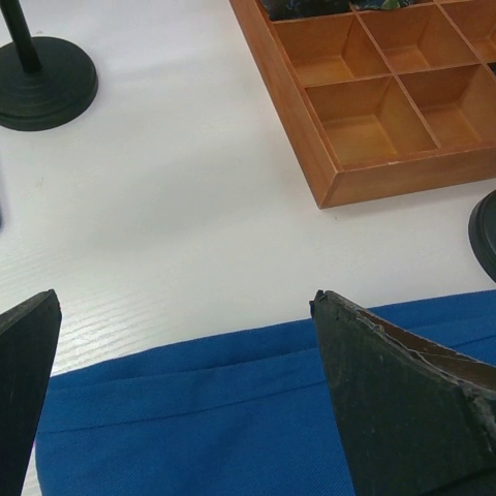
<question>what's the side-to-side gap from the fingers to the wooden tray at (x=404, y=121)</question>
<answer>right by 7.1 inches</answer>
<question>Give the straight-line distance between the phone stand at (x=36, y=85) and the tool tip.</question>
<answer>13.0 inches</answer>
<question>What's the forward offset of the wooden tray from the fingertips along the tool axis?</question>
<answer>9.4 inches</answer>
